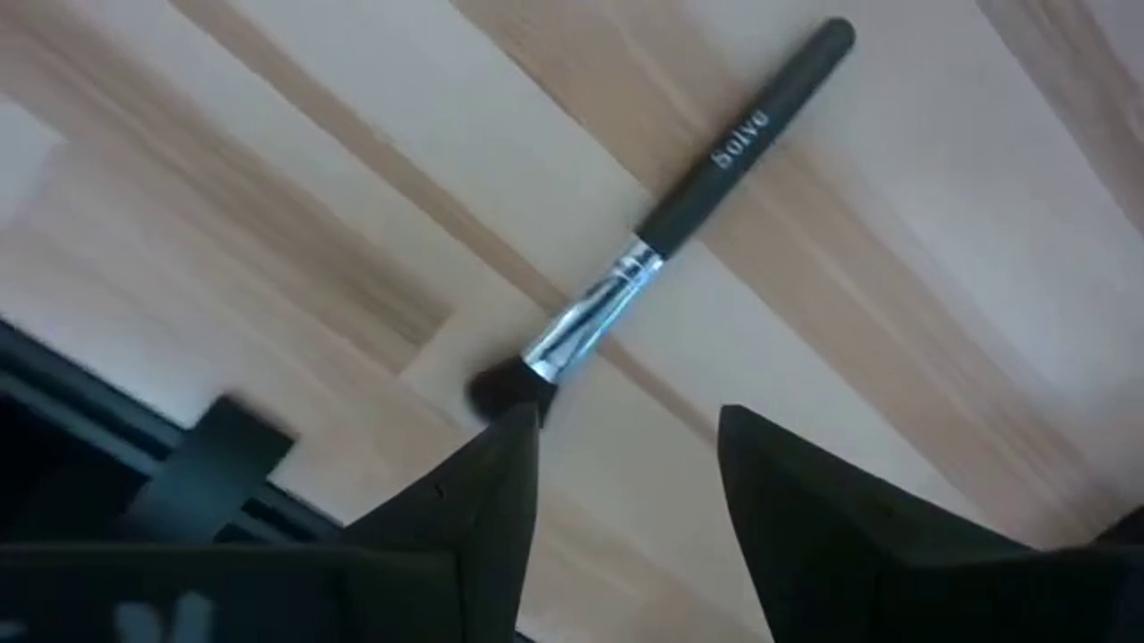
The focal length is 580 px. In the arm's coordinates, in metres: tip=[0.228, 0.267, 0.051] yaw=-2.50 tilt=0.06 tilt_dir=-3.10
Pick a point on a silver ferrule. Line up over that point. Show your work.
Silver ferrule: pixel (562, 347)
Where the gripper would land: (603, 316)
Offset right in the image ~ -0.011 m
Offset up in the image ~ -0.009 m
Image right, in the arm's axes = (cos(yaw), sin(yaw)) = (cos(-2.50), sin(-2.50)) = (-0.801, -0.598)
Image up, in the arm's axes = (-sin(yaw), cos(yaw)) = (0.598, -0.801)
Move = offset right * image right + offset up * image up = -0.011 * (-0.801, -0.598) + (-0.009) * (0.598, -0.801) = (0.003, 0.014) m
Target = tip + move = (0.228, 0.267) + (0.003, 0.014) = (0.231, 0.281) m
Distance to move = sqrt(0.003**2 + 0.014**2) = 0.014 m
Lined up before the move (within 0.02 m)? 0.014 < 0.02, so yes
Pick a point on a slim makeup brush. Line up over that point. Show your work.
Slim makeup brush: pixel (522, 381)
Where the gripper would land: (603, 316)
Offset right in the image ~ -0.023 m
Offset up in the image ~ -0.020 m
Image right, in the arm's axes = (cos(yaw), sin(yaw)) = (cos(-2.50), sin(-2.50)) = (-0.801, -0.598)
Image up, in the arm's axes = (-sin(yaw), cos(yaw)) = (0.598, -0.801)
Move = offset right * image right + offset up * image up = -0.023 * (-0.801, -0.598) + (-0.020) * (0.598, -0.801) = (0.006, 0.030) m
Target = tip + move = (0.228, 0.267) + (0.006, 0.030) = (0.234, 0.297) m
Distance to move = sqrt(0.006**2 + 0.030**2) = 0.031 m
Lined up before the move (within 0.02 m)? 0.031 >= 0.02, so no
